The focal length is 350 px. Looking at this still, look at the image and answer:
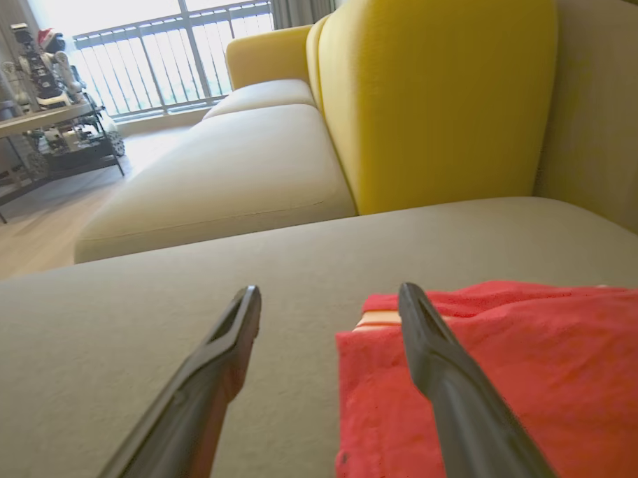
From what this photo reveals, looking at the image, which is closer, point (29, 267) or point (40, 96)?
point (29, 267)

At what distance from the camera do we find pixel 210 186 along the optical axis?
739 mm

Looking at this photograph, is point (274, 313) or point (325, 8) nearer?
point (274, 313)

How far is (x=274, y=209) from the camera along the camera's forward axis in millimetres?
671

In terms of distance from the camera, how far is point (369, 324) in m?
0.237

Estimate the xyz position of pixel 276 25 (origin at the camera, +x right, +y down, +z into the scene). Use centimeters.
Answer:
(-36.9, -187.9, 302.9)

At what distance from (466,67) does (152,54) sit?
139.16 inches

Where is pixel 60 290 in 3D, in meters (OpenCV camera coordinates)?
(-0.312, 0.062, 0.419)

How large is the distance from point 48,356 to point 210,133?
0.993 m

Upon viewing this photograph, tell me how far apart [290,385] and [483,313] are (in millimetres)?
142

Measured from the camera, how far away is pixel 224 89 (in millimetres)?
3395

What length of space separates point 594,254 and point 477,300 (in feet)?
0.666

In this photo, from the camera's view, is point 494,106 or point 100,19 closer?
point 494,106

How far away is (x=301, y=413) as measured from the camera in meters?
0.235

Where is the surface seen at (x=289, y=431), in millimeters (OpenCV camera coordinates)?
(-19, 125, 226)

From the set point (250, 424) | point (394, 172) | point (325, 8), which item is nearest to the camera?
point (250, 424)

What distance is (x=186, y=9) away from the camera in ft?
9.940

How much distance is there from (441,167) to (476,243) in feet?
0.742

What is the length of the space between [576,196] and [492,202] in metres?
0.147

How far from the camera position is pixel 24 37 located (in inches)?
85.50

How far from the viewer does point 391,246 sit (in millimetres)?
394

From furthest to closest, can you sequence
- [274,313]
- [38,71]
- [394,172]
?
[38,71]
[394,172]
[274,313]

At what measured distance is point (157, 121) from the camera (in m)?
3.404
